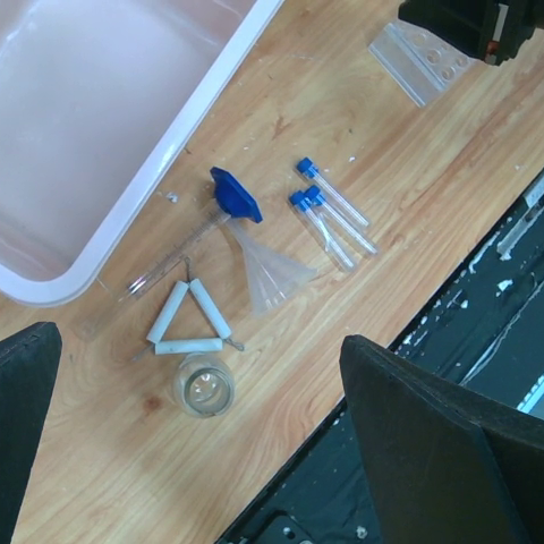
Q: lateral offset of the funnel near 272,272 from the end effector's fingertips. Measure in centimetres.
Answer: 5.9 centimetres right
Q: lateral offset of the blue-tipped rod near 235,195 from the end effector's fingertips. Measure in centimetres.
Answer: 2.4 centimetres right
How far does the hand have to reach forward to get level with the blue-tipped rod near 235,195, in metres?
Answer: roughly 0.209 metres
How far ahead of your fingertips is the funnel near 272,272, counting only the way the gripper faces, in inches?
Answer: roughly 7.5 inches
